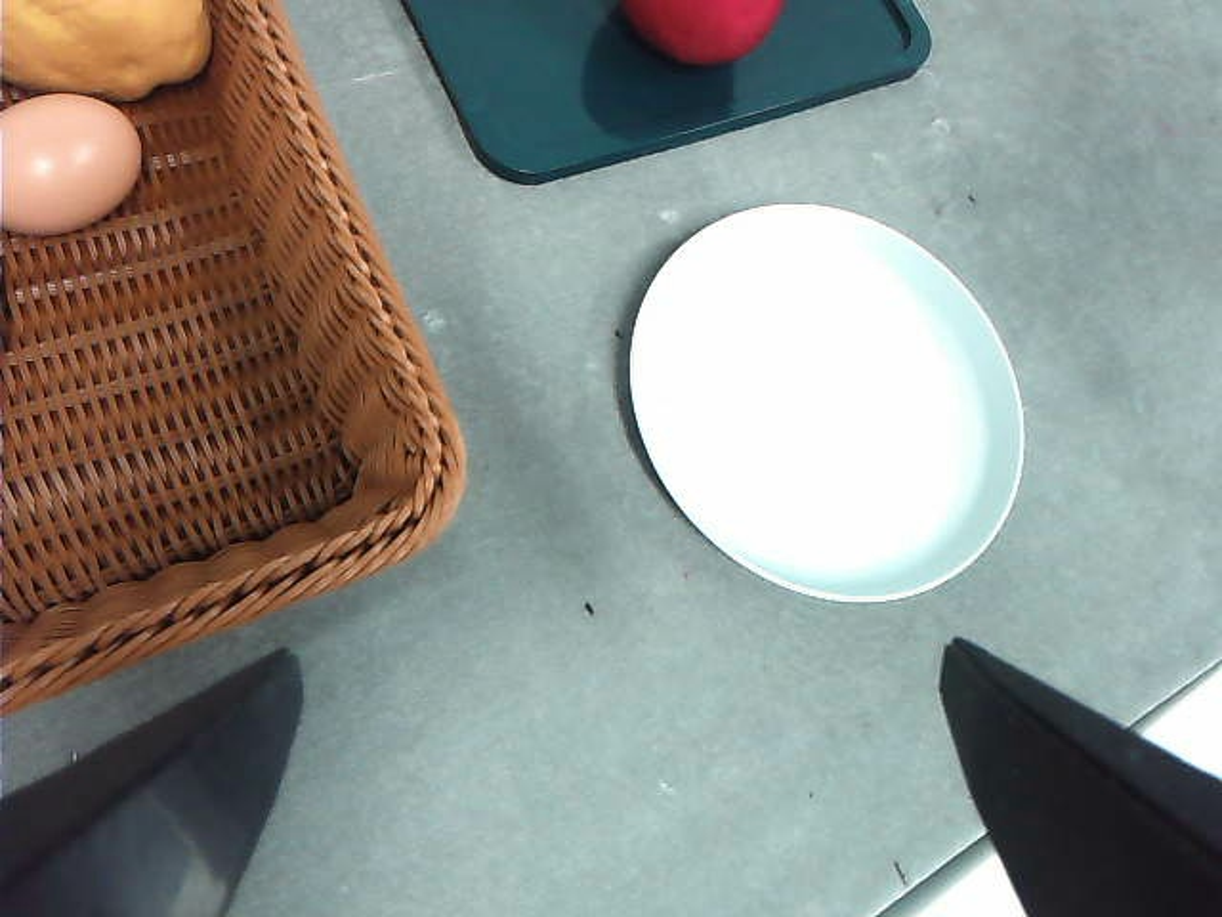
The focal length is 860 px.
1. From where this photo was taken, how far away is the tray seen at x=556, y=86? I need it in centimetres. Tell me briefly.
Depth: 42 cm.
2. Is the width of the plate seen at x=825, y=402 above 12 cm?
yes
